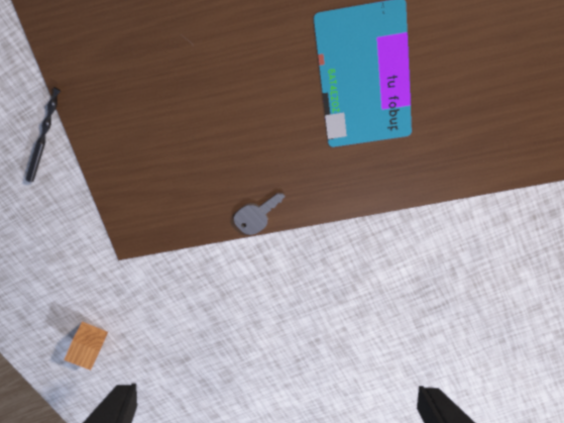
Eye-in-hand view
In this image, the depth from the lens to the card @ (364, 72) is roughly 32.9 centimeters.
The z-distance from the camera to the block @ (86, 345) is 40.7 centimeters.
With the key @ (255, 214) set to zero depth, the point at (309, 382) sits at 8.0 centimeters.
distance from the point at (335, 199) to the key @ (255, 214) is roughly 5.7 centimeters
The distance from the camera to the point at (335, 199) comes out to 37.2 centimeters.
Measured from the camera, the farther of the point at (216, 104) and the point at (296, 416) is the point at (296, 416).
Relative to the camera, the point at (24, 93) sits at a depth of 33.6 centimeters.
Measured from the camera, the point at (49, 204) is 37.4 centimeters away.
